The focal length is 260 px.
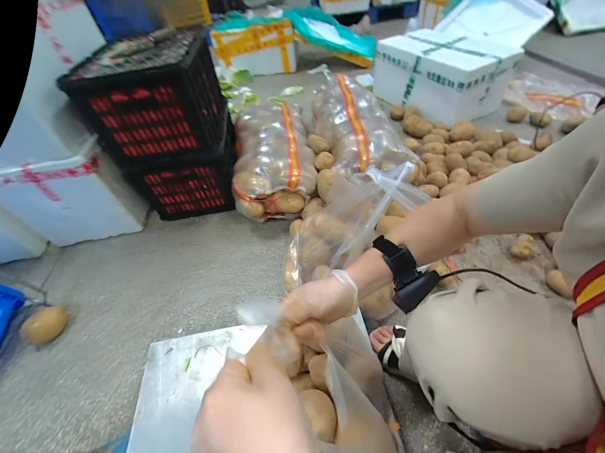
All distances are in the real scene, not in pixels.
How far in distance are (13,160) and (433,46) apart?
1.69 metres

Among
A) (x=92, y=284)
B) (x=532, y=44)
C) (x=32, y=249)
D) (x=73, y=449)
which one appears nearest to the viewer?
(x=73, y=449)

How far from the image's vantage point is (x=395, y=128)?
1329 mm

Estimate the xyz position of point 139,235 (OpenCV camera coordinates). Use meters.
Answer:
(-0.629, 0.035, 0.998)

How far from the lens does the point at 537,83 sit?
1386 mm

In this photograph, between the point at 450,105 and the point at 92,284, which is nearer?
the point at 92,284

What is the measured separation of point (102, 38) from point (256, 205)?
0.91 meters

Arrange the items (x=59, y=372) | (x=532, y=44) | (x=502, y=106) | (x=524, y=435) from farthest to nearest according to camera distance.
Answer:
1. (x=532, y=44)
2. (x=502, y=106)
3. (x=59, y=372)
4. (x=524, y=435)

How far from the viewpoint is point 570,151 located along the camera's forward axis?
226 mm

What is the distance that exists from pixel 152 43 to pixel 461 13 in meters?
1.64

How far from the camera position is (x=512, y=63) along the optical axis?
1126 mm

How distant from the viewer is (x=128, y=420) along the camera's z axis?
0.60 metres

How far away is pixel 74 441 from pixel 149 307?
0.32 m

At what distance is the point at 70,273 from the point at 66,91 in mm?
601

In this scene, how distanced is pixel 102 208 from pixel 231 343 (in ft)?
2.36

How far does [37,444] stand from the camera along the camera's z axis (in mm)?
591

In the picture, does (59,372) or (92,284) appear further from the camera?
(92,284)

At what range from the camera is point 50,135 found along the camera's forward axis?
73.5cm

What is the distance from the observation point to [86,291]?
0.86 metres

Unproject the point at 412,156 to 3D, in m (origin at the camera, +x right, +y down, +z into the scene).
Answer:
(0.391, -0.251, 0.922)

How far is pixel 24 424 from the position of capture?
621 mm

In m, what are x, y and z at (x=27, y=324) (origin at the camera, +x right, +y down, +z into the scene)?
(-0.747, 0.266, 0.705)

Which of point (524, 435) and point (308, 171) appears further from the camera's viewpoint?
point (308, 171)
